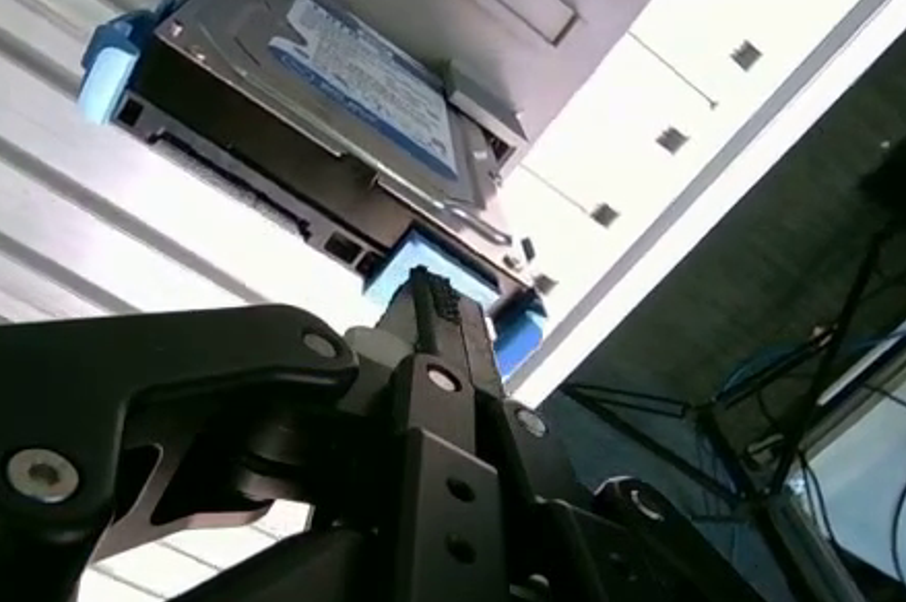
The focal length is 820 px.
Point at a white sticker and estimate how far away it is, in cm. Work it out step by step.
Pixel: (343, 58)
Edge pixels: (290, 21), (451, 135)
Span in pixels = √((451 - 290)² + (135 - 21)²) = 197 px
Actual span ≈ 5.7 cm
Depth = focal length × actual span / span in pixels = 820 × 5.7 / 197 = 23.7 cm
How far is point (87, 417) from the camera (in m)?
0.085
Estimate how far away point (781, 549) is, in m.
1.070
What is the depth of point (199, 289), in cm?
36.8
